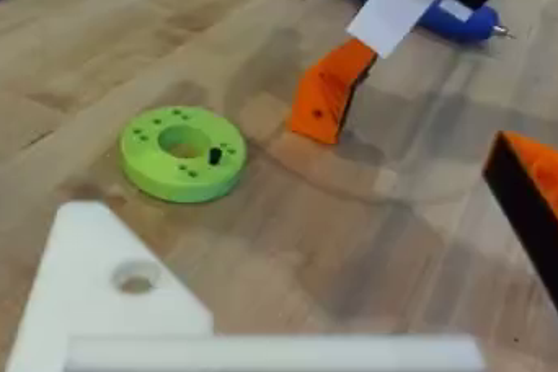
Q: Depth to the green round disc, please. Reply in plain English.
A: The z-distance from the camera to the green round disc is 0.432 meters.
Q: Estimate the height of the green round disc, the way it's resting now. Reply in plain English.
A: The green round disc stands 0.025 meters high.
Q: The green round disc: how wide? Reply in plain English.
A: To grasp the green round disc, the gripper must open about 0.086 meters.
